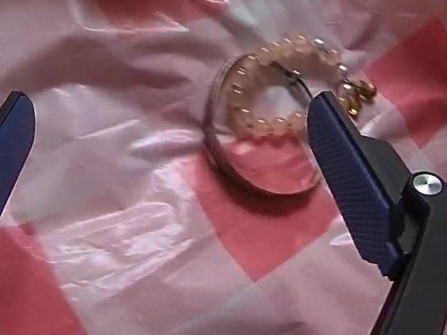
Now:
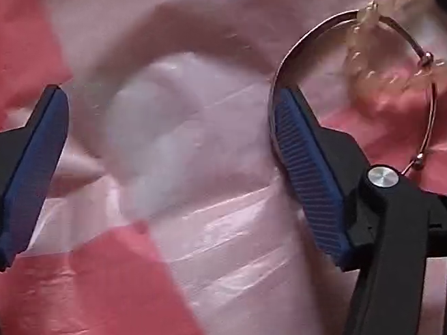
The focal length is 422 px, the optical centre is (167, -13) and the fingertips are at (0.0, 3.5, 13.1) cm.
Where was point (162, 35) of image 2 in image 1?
[64, 65]
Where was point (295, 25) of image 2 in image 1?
[176, 77]
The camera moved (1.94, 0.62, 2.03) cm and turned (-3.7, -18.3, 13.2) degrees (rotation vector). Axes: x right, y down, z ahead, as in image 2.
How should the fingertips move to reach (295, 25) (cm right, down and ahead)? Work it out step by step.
Match in image 1: (176, 77)
Lens distortion: too large to triangulate
Depth ~ 13.9 cm
Right of the camera = (x - centre x) * depth / focal length = (295 - 167) * 13.9 / 422 = 4.2 cm
Down from the camera = (y - centre y) * depth / focal length = (25 - (-13)) * 13.9 / 422 = 1.3 cm
Offset = (right, down, depth) - fingertips = (4.2, 1.3, 13.9) - (0.0, 3.5, 13.1) = (4.2, -2.2, 0.8) cm
Between the fingers? no
